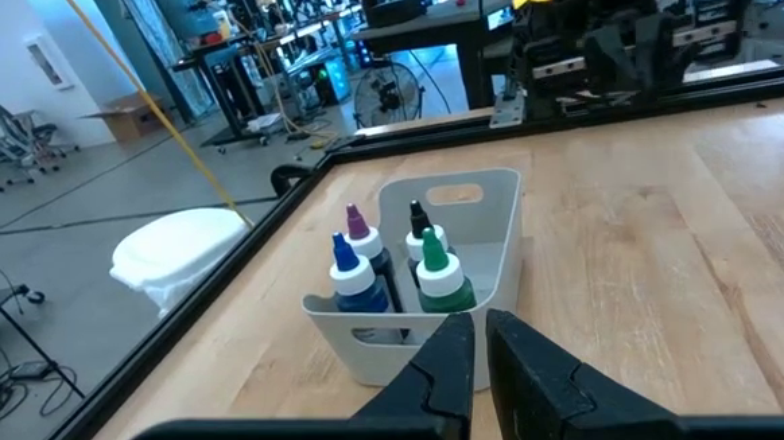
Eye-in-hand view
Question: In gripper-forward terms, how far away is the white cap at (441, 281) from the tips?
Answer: The white cap at (441, 281): 0.142 m.

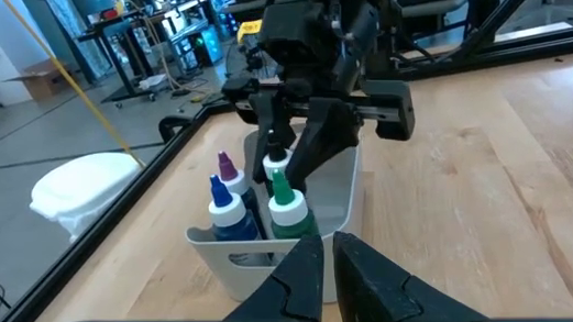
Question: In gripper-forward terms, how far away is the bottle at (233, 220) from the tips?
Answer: The bottle at (233, 220): 0.157 m.

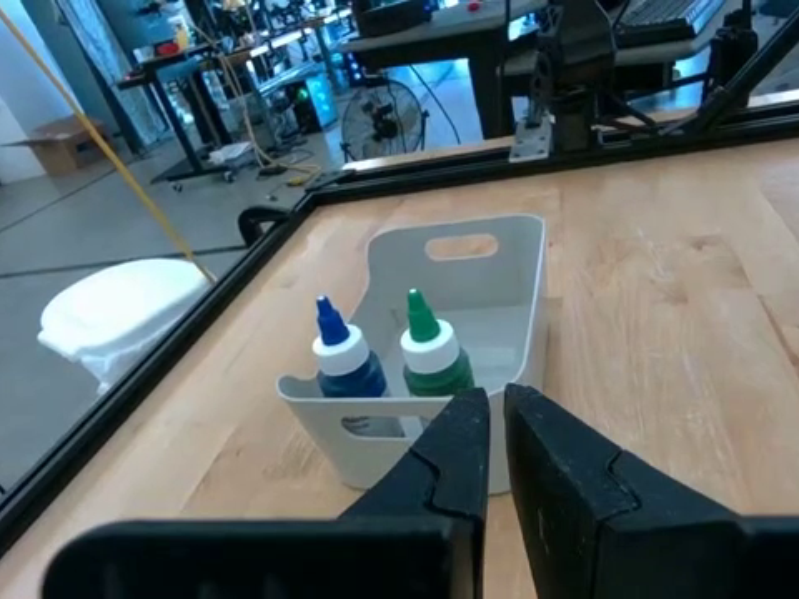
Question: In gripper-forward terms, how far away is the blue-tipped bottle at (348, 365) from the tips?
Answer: The blue-tipped bottle at (348, 365): 0.156 m.

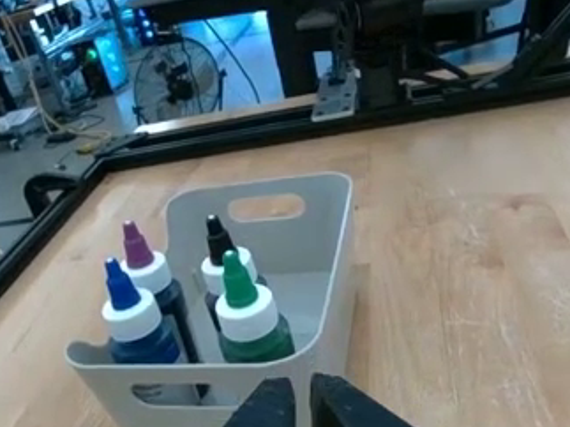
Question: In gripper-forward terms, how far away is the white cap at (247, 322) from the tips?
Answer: The white cap at (247, 322): 0.143 m.

